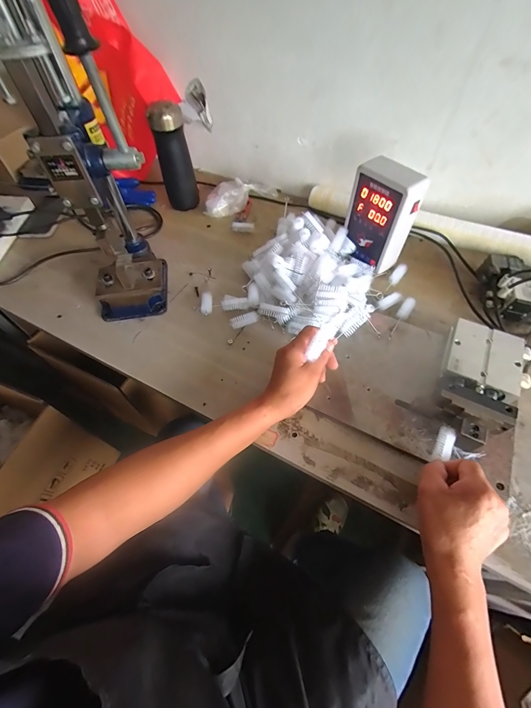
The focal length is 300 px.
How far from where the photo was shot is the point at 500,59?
477 mm

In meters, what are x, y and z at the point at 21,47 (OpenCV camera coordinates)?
(-0.241, -0.302, 0.300)

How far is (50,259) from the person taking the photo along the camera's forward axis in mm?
659

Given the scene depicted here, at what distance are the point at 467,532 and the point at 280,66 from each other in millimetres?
916

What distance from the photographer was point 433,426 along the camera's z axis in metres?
0.432

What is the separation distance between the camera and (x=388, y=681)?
0.408 metres

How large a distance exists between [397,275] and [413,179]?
0.176m

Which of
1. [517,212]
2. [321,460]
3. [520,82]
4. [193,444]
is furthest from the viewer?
[517,212]

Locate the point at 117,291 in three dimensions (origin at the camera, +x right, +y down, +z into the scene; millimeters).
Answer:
(-271, -114, 557)

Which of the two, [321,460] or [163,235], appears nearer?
[321,460]

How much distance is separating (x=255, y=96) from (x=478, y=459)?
893 millimetres

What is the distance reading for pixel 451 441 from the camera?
1.307 ft

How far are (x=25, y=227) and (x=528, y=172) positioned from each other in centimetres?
105.7

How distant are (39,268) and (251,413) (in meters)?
0.590

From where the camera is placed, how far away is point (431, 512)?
1.073 feet

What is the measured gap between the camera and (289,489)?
948 mm

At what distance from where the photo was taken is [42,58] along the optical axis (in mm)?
322

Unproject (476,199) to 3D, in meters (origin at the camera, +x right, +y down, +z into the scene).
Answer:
(0.438, -0.320, 0.630)

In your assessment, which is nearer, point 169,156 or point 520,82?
point 520,82

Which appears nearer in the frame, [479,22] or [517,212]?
[479,22]

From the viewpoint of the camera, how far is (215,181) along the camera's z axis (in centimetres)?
84.8

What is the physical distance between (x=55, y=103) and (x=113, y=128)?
0.270 ft

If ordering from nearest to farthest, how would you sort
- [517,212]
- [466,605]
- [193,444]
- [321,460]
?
[466,605] < [193,444] < [321,460] < [517,212]
